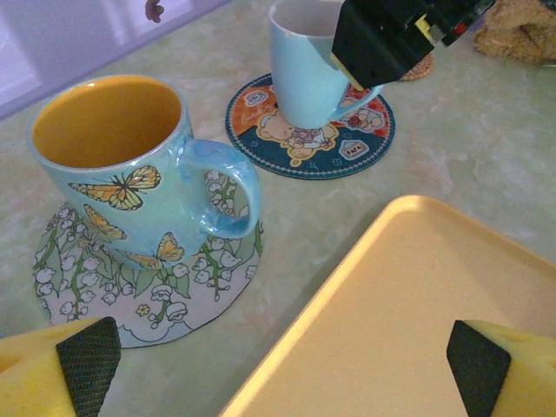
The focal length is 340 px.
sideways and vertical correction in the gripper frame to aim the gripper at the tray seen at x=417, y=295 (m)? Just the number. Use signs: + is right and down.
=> [0.099, 0.105]
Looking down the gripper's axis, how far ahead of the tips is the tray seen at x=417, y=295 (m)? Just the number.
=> 0.120
